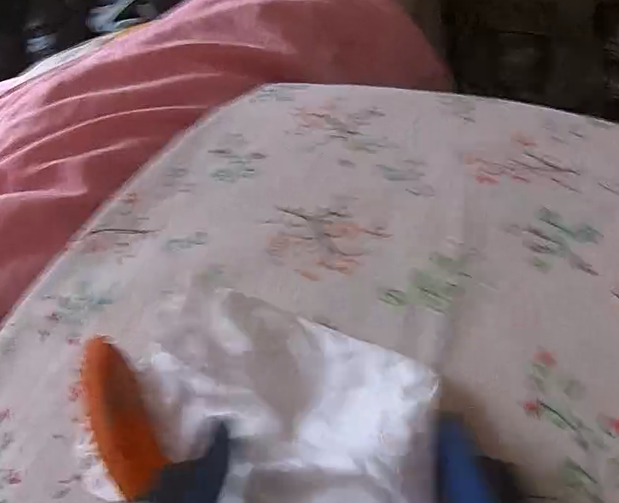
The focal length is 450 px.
please estimate depth for pixel (508, 97)
~105.8 centimetres
What depth would a depth sensor at the camera report for pixel (476, 437)?
~11.3 centimetres
Is pixel (542, 21) out past 210 centimetres from the camera? Reply YES or NO.
NO
Give me the range from the camera to pixel (355, 223).
~19.0 centimetres
How far off is pixel (561, 39) from whoever took this picture?
~94.6 centimetres
